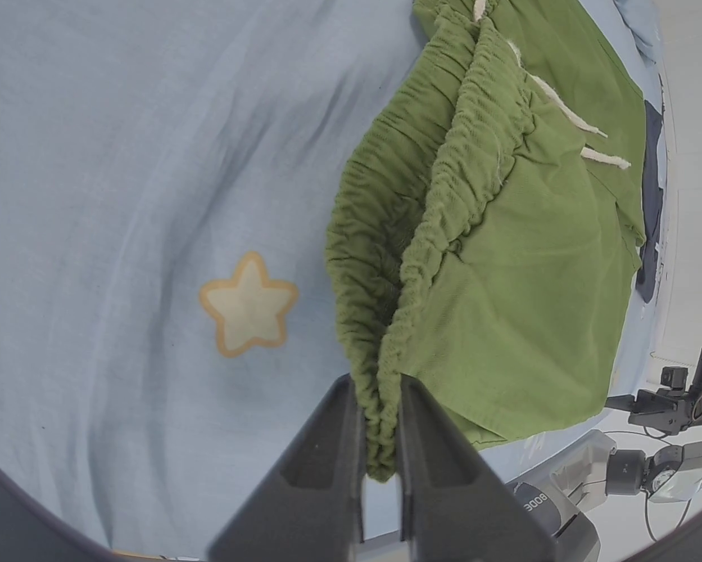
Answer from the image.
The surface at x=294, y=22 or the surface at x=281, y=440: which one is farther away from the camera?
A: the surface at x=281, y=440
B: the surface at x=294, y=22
A: the surface at x=281, y=440
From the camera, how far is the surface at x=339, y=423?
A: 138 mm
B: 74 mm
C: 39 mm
B: 74 mm
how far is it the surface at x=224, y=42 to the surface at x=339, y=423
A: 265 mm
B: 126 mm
B: 126 mm
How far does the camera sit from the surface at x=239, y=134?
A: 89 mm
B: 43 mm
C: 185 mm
A: 89 mm
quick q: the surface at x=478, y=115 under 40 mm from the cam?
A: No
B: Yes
A: No
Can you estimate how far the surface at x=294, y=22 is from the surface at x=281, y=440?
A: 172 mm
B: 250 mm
A: 172 mm
